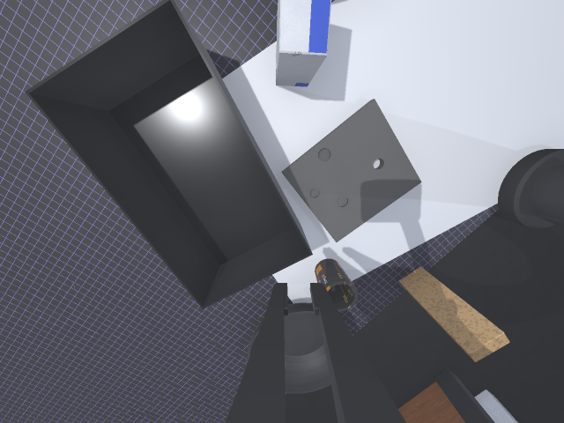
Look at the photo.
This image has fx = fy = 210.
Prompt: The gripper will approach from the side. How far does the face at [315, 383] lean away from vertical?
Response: approximately 10 deg

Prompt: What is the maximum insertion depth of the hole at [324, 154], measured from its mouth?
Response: approximately 0.4 cm

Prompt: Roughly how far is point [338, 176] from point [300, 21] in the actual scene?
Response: approximately 13.4 cm

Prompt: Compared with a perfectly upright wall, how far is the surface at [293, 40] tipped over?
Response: approximately 90 deg

